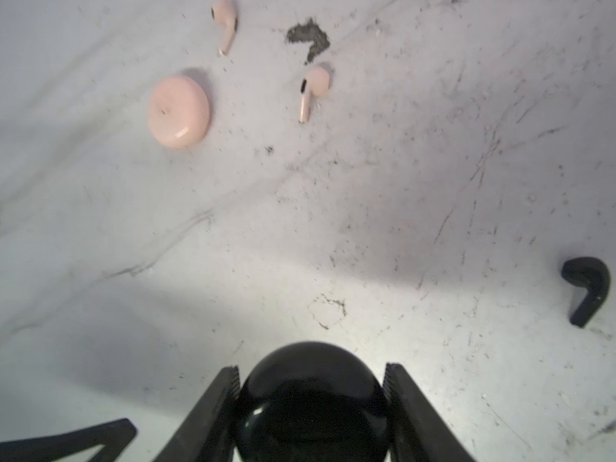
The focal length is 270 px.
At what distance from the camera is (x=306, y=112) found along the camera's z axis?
0.574ft

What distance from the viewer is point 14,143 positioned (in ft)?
0.914

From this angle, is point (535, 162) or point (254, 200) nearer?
point (535, 162)

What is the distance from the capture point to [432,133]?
15.7 centimetres

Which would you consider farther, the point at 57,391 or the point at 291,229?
the point at 57,391

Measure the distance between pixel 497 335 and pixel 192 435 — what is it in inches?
6.07

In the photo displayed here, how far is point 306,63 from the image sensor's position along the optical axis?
180 mm

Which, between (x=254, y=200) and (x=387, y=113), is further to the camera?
(x=254, y=200)

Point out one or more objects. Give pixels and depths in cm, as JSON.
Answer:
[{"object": "black charging case", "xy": [310, 405], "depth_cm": 8.1}, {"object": "smooth round puck", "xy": [178, 111], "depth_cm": 18.9}]

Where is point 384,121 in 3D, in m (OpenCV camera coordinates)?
(0.047, -0.063, 0.165)

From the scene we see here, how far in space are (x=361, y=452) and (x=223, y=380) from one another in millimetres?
46

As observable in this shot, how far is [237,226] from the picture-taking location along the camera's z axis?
197 mm

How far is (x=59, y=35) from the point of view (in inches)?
10.11

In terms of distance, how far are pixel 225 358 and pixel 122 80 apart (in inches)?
9.13

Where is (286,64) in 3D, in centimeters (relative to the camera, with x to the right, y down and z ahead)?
(-1.5, -10.7, 18.4)

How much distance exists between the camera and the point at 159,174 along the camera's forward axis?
0.720ft

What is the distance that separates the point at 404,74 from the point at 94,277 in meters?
0.290

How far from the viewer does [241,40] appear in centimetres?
19.5
